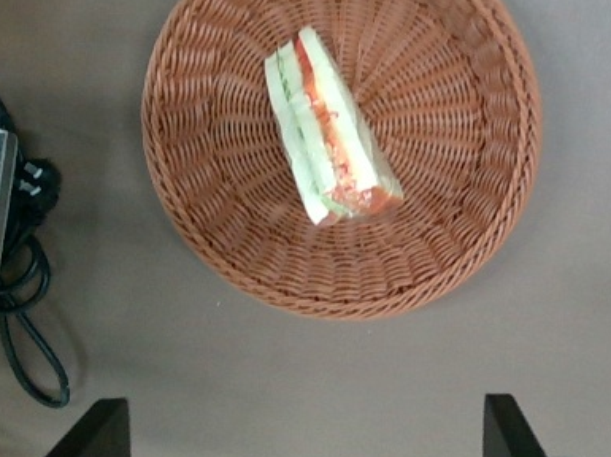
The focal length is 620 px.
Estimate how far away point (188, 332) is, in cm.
54.6
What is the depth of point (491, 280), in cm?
52.1
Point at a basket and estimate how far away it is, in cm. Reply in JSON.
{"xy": [470, 53], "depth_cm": 47.1}
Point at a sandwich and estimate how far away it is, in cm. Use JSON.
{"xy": [327, 132], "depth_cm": 40.5}
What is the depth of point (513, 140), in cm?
45.4
